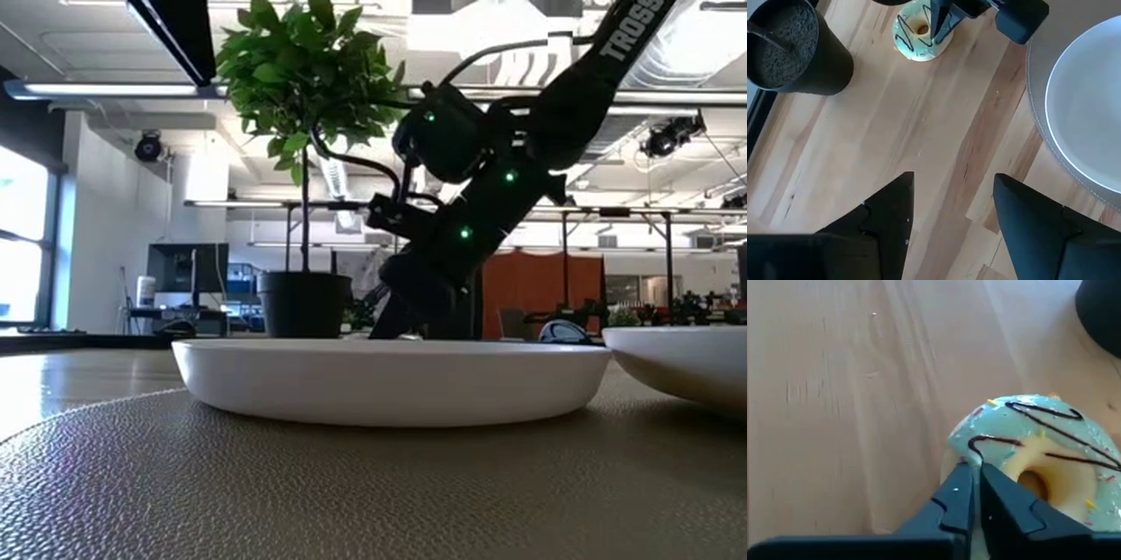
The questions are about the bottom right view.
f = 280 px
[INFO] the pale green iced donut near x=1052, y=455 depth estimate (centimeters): 11
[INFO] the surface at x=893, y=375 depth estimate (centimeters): 14
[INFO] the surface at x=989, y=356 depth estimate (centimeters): 16
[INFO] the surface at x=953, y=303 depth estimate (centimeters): 17
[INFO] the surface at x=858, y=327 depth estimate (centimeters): 15
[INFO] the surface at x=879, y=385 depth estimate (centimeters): 14
